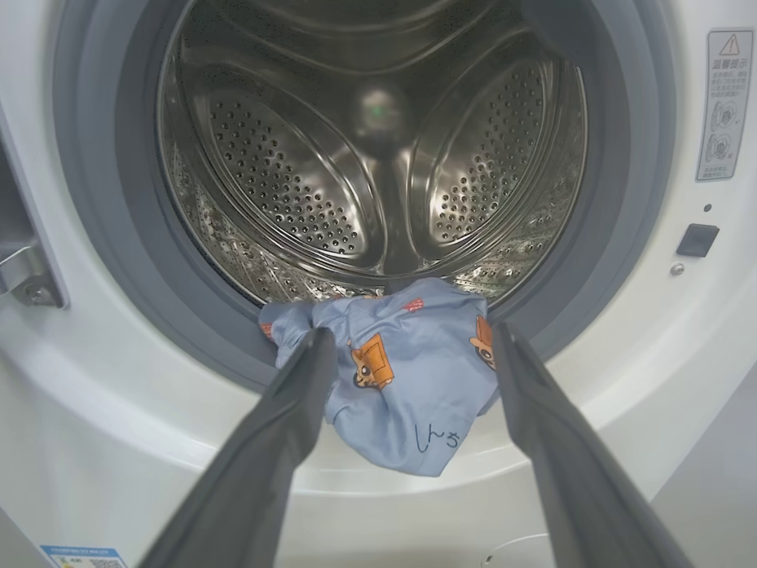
Give me the depth of the drum at 375,143. (Unit: mm)
546 mm.

From where this photo was taken, how far away is the gasket at 619,185, in mm?
242 mm.

Give me a length estimate for the grey label at 724,104. (Unit: mm)
83 mm.

Depth to the grey label at 724,104, please. (Unit: mm)
216 mm.

